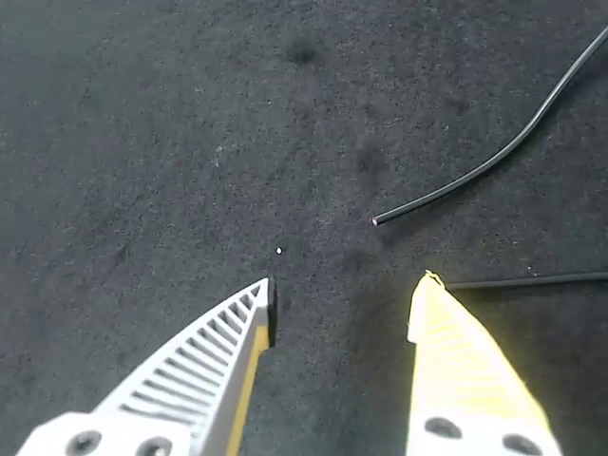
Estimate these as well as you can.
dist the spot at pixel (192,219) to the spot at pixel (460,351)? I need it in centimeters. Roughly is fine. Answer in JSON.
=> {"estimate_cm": 12}
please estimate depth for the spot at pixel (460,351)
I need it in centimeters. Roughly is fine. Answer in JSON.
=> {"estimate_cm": 9}
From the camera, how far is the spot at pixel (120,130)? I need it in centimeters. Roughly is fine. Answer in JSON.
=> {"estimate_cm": 21}
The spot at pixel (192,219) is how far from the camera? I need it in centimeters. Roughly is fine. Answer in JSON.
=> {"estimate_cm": 19}
